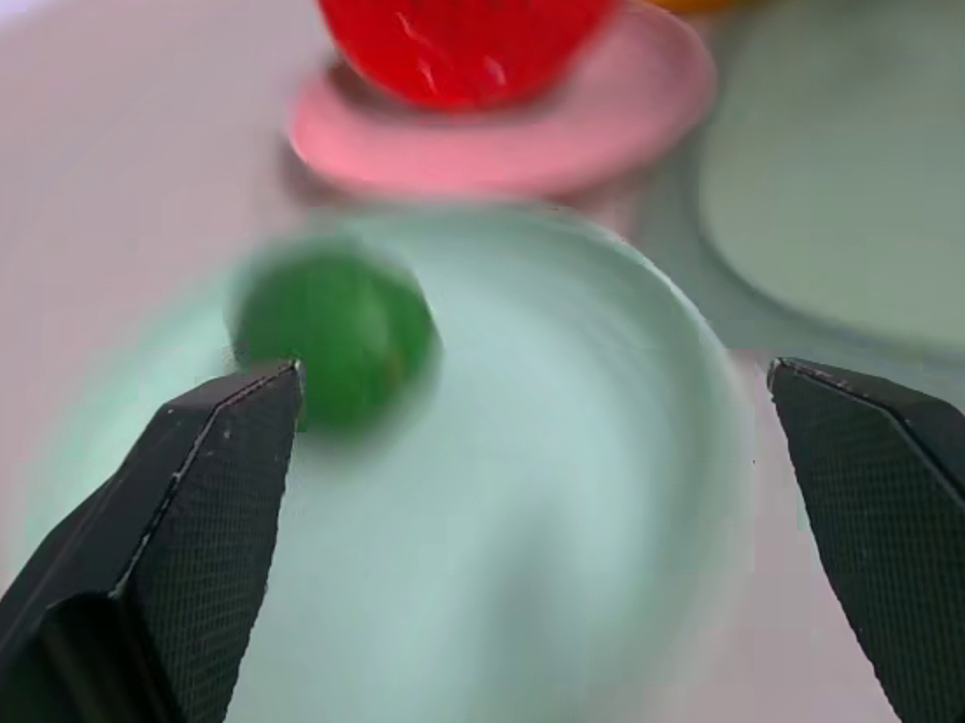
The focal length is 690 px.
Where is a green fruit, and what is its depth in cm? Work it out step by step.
Location: (331, 307)
Edge pixels: (268, 267), (402, 391)
Size in pixels = √((402 − 268)² + (391 − 267)²) = 183 px
Real size ≈ 5.1 cm
Distance from the camera = focal length × real size / size in pixels = 690 × 5.1 / 183 = 19.2 cm
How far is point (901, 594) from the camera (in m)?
0.072
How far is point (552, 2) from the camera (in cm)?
30.2
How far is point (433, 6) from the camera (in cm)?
31.7
